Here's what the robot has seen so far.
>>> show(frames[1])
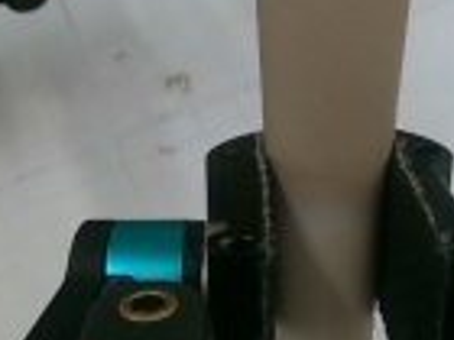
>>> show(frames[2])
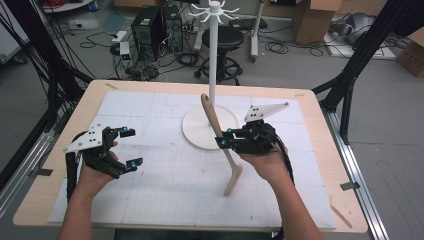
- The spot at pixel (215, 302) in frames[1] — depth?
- 7.7 centimetres.
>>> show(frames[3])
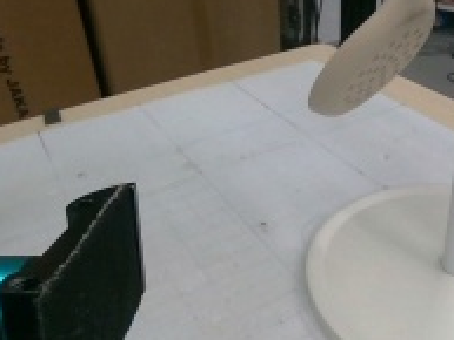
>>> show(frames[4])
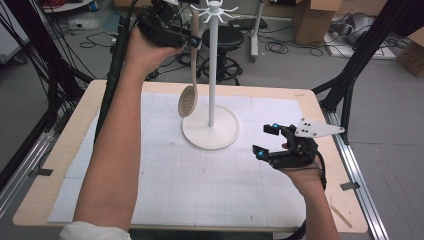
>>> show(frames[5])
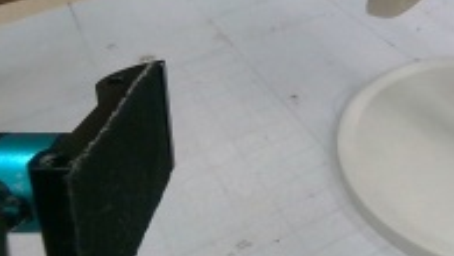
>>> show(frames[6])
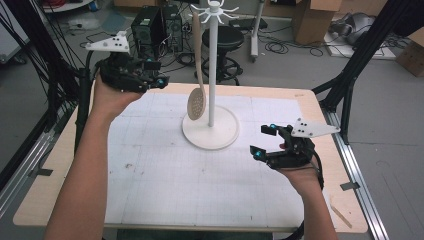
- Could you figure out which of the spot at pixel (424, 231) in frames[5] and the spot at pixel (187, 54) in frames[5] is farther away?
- The spot at pixel (187, 54) in frames[5].
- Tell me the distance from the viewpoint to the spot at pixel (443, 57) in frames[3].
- 276.2 centimetres.
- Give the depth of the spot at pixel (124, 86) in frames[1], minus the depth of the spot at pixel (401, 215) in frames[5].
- 14.3 centimetres.
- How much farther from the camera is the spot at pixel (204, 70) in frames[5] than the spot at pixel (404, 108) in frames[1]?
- 9.1 centimetres.
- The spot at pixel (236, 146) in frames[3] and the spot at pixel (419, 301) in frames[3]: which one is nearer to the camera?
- The spot at pixel (419, 301) in frames[3].
